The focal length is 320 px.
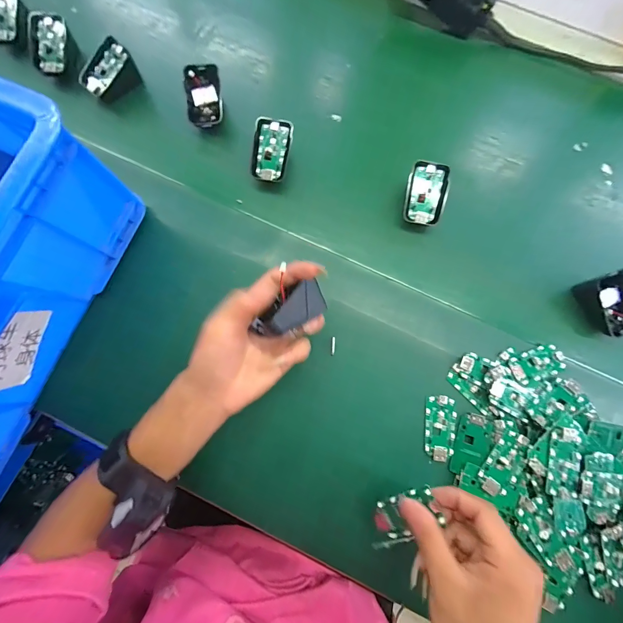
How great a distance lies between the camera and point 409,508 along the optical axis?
0.860 ft

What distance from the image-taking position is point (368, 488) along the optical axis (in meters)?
0.327

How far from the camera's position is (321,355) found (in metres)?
0.364

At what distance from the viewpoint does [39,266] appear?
0.901 ft

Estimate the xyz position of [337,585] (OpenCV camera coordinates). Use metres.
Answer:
(0.030, 0.321, 0.369)

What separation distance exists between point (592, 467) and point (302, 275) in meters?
0.334

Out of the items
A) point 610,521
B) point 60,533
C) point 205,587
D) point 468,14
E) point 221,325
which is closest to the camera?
point 221,325

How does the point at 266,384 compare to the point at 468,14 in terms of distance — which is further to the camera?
the point at 468,14

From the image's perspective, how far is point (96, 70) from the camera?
15.62 inches

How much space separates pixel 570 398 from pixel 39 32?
2.510 feet

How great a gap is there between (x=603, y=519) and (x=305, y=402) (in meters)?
0.307

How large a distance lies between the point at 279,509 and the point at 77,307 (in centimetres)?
30.2

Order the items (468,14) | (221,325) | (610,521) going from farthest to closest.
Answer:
(468,14), (610,521), (221,325)

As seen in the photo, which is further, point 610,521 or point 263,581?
point 263,581

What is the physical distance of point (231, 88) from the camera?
1.425 feet

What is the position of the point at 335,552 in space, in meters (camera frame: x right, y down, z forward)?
(0.023, 0.235, 0.308)

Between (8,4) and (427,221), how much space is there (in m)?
0.624

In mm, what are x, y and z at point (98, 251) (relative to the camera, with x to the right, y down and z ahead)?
(-225, -64, 333)

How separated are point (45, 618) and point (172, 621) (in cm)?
11.4

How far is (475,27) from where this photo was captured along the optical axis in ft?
1.433

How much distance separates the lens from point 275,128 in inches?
14.67

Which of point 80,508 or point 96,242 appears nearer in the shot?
point 80,508

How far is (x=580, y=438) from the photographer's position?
1.000ft
